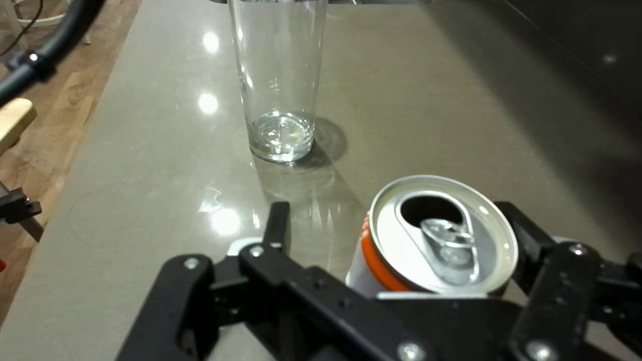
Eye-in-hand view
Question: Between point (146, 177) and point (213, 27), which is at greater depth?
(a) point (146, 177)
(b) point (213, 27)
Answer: b

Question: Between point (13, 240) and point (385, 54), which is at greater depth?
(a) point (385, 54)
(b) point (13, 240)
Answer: b

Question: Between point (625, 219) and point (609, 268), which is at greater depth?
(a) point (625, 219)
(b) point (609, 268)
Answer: a

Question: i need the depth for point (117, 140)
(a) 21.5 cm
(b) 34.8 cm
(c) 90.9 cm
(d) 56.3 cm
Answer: b

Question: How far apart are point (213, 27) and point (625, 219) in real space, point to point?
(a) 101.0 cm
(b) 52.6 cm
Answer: b

